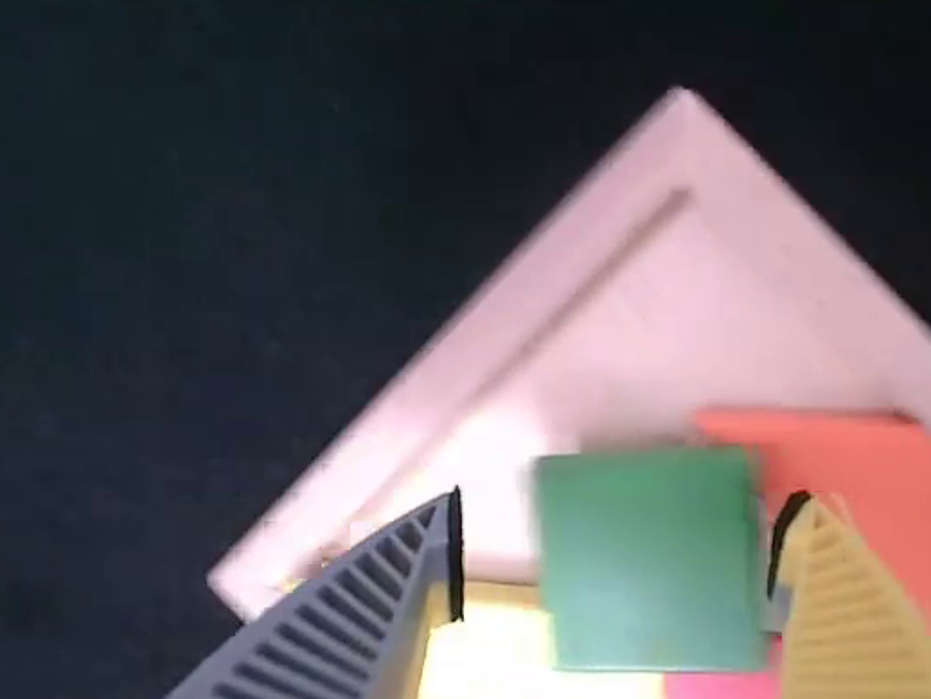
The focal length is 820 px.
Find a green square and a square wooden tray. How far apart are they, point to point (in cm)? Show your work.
Green square: at (646, 559), depth ~ 12.7 cm
Square wooden tray: at (667, 299), depth ~ 13.8 cm
Difference in the image plane ~ 4.2 cm
Depth difference = 13.8 - 12.7 = 1.1 cm
Distance = sqrt(difference in the image plane**2 + depth difference**2) = sqrt(4.2**2 + 1.1**2) = 4.3 cm
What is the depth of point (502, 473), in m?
0.150
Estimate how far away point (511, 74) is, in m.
0.137
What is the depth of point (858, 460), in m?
0.133
